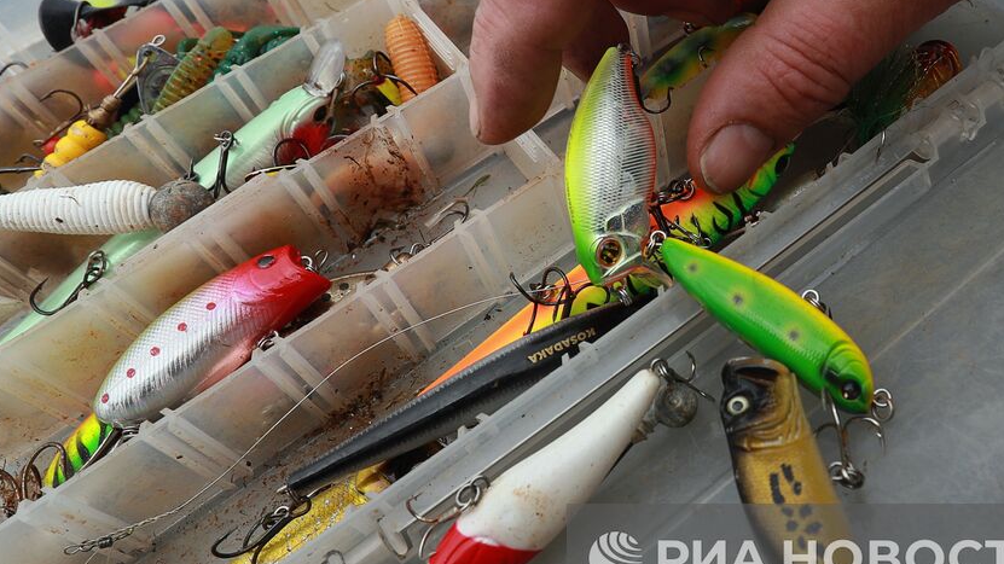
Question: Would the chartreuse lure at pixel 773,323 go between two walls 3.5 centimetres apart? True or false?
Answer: true

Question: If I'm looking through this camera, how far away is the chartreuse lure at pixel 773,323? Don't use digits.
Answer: twenty-three centimetres

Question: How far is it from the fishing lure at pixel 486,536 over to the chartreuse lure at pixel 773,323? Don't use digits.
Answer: eight centimetres

